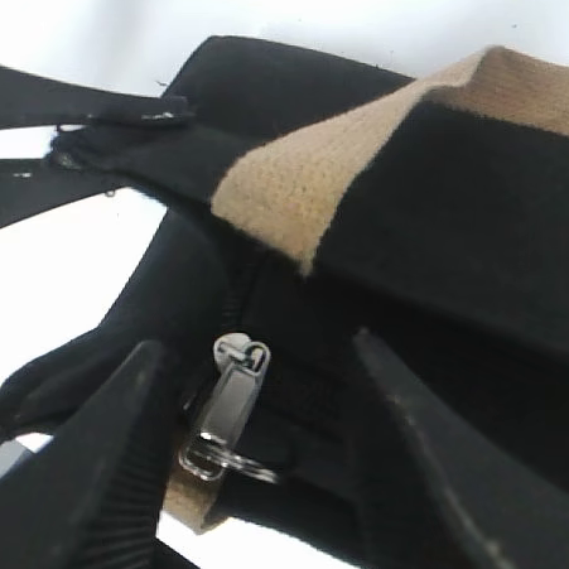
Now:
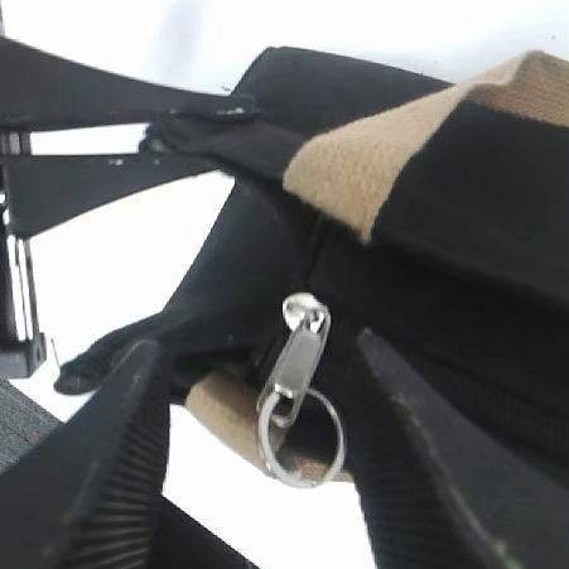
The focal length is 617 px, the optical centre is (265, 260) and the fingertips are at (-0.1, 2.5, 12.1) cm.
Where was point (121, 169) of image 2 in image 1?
[28, 184]
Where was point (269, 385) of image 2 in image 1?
[195, 433]
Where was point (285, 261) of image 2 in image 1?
[217, 297]
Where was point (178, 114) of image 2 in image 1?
[96, 119]
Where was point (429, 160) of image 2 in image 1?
[378, 177]
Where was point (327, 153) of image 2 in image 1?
[262, 172]
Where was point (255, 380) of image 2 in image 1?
[186, 423]
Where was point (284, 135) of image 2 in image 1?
[220, 144]
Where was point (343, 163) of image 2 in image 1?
[280, 184]
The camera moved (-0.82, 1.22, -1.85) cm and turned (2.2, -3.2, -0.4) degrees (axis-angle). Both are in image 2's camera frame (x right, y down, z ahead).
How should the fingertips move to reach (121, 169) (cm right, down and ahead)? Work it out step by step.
In image 1: (28, 184)
Lens distortion: small
With the camera's turn undone = (28, 184) rotated by (-2.2, 3.2, 0.4) degrees = (68, 208)
Shift in x = 68 - 121 = -53 px
Pixels from centre = 68 - 265 = -197 px
Depth = (focal length · move right - pixels from centre · move ahead) / shift = (617 · (-0.82) - (-197) · (-1.85)) / (-53) = (-505.94 - 364.45) / (-53) = -870.39 / (-53) = 16.4 cm
Right of the camera = (x - centre x) · depth / focal length = (121 - 265) · 16.4 / 617 = -3.8 cm
Down from the camera = (y - centre y) · depth / focal length = (169 - 260) · 16.4 / 617 = -2.4 cm
Offset = (right, down, depth) - fingertips = (-3.8, -2.4, 16.4) - (-0.1, 2.5, 12.1) = (-3.7, -4.9, 4.3) cm
If I closed now, would that point be between the fingertips? no
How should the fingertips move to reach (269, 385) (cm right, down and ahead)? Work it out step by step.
In image 1: (195, 433)
Lens distortion: small
With the camera's turn undone = (195, 433) rotated by (-2.2, 3.2, 0.4) degrees = (228, 458)
Shift in y = 458 - 385 = 73 px
Pixels from centre = 458 - 260 = 198 px
Depth = (focal length · move down - pixels from centre · move ahead) / shift = (617 · 1.22 - 198 · (-1.85)) / 73 = (752.74 - (-366.3)) / 73 = 1119.04 / 73 = 15.3 cm
Right of the camera = (x - centre x) · depth / focal length = (269 - 265) · 15.3 / 617 = 0.1 cm
Down from the camera = (y - centre y) · depth / focal length = (385 - 260) · 15.3 / 617 = 3.1 cm
Offset = (right, down, depth) - fingertips = (0.1, 3.1, 15.3) - (-0.1, 2.5, 12.1) = (0.2, 0.6, 3.2) cm
If I closed now, would that point be between the fingertips? no
